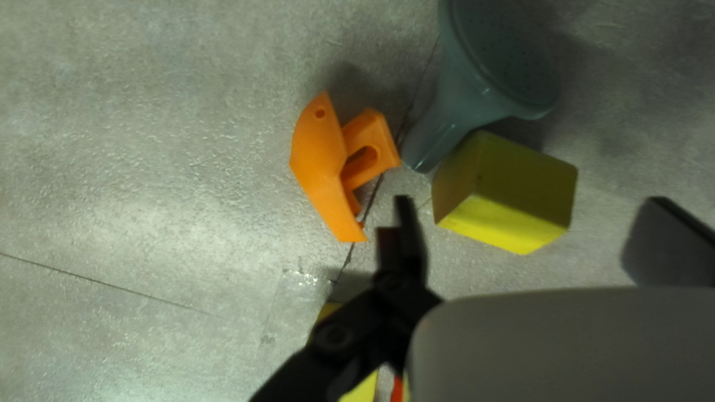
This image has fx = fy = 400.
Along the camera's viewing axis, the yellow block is 13.8cm out.
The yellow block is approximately 5.2cm in width.
